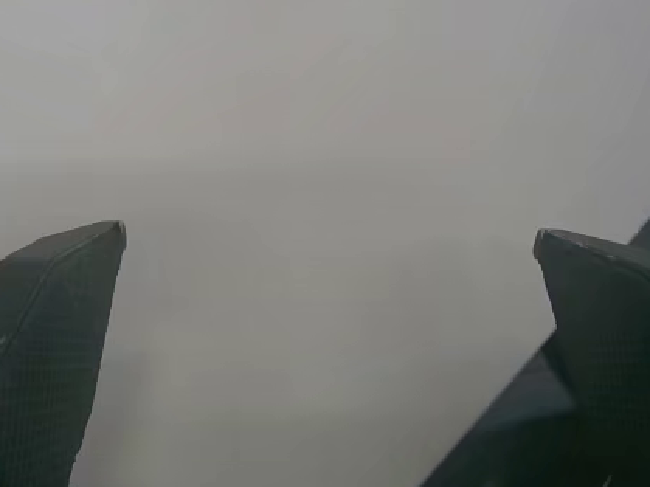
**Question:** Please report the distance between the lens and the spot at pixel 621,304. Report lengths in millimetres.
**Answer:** ~78 mm

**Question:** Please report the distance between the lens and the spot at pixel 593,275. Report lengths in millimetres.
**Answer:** ~87 mm

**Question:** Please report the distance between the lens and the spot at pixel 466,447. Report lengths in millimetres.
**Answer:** ~112 mm

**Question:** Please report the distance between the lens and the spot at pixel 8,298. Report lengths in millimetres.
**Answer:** ~66 mm

